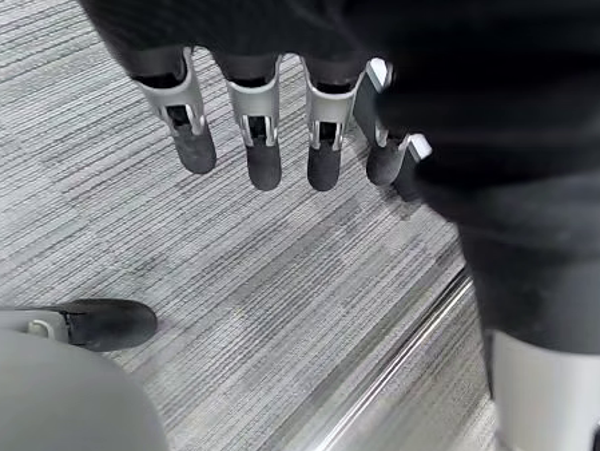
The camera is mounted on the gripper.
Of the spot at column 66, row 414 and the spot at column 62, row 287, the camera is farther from the spot at column 62, row 287.
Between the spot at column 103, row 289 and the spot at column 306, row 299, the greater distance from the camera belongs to the spot at column 306, row 299.
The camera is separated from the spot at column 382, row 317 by 61.2 cm.
